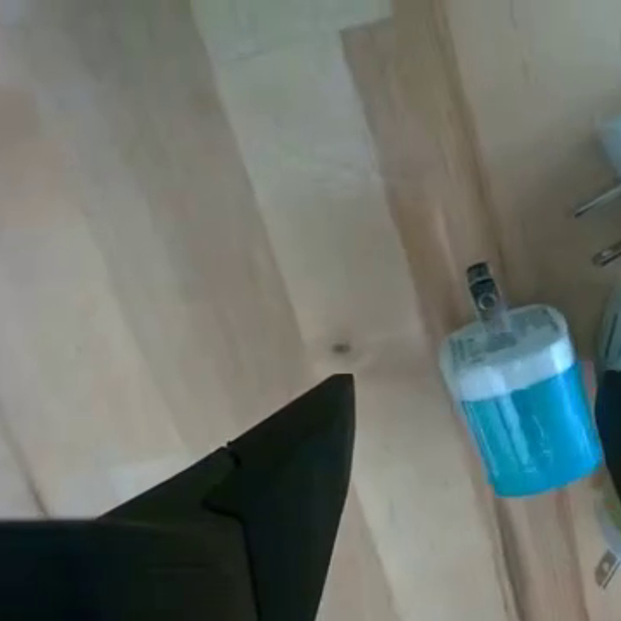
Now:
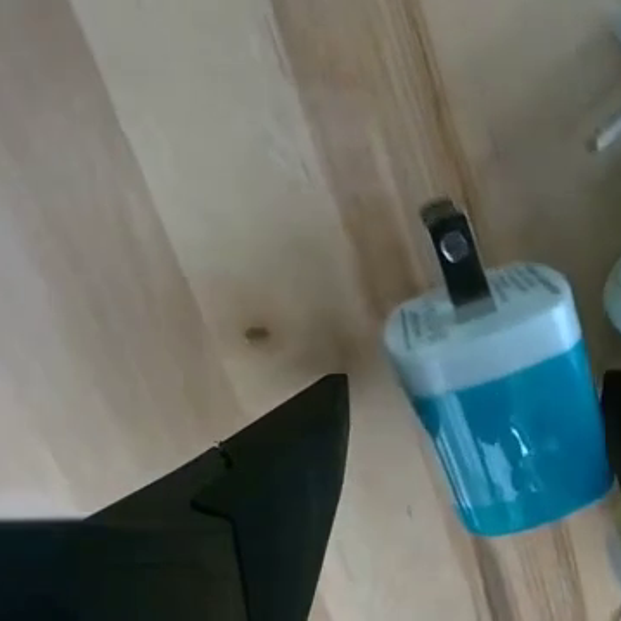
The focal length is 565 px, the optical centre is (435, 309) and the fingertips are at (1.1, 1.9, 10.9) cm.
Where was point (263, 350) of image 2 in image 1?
[345, 360]
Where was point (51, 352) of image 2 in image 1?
[186, 354]
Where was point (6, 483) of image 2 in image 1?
[139, 449]
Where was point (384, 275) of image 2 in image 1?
[437, 307]
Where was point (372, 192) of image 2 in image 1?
[432, 248]
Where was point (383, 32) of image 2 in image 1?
[445, 137]
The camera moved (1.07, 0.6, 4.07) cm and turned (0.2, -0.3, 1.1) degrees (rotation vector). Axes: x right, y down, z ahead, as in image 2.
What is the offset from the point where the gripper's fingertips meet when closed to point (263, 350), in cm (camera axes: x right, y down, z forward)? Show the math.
In image 1: (345, 360)
Lens distortion: small
With the camera's turn undone = (345, 360) rotated by (-0.2, 0.3, -1.1) degrees = (349, 364)
Shift in x = 349 - 263 = 86 px
Pixels from centre = 349 - 435 = -86 px
Depth = (focal length * move right - pixels from centre * move ahead) / shift = (565 * 1.07 - (-86) * 4.07) / 86 = (604.55 - (-350.02)) / 86 = 954.57 / 86 = 11.1 cm
Right of the camera = (x - centre x) * depth / focal length = (263 - 435) * 11.1 / 565 = -3.4 cm
Down from the camera = (y - centre y) * depth / focal length = (350 - 309) * 11.1 / 565 = 0.8 cm
From the fingertips = (right, down, depth) - fingertips = (-3.4, 0.8, 11.1) - (1.1, 1.9, 10.9) = (-4.5, -1.1, 0.2) cm
Is that point where the fingertips would close? maybe
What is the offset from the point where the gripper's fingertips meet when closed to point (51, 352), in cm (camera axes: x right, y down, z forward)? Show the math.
In image 1: (186, 354)
Lens distortion: small
With the camera's turn undone = (186, 354) rotated by (-0.2, 0.3, -1.1) degrees = (190, 361)
Shift in x = 190 - 51 = 139 px
Pixels from centre = 190 - 435 = -245 px
Depth = (focal length * move right - pixels from centre * move ahead) / shift = (565 * 1.07 - (-245) * 4.07) / 139 = (604.55 - (-997.15)) / 139 = 1601.7 / 139 = 11.5 cm
Right of the camera = (x - centre x) * depth / focal length = (51 - 435) * 11.5 / 565 = -7.8 cm
Down from the camera = (y - centre y) * depth / focal length = (352 - 309) * 11.5 / 565 = 0.9 cm
From the fingertips = (right, down, depth) - fingertips = (-7.8, 0.9, 11.5) - (1.1, 1.9, 10.9) = (-8.9, -1.0, 0.6) cm
Is that point where the fingertips would close? no
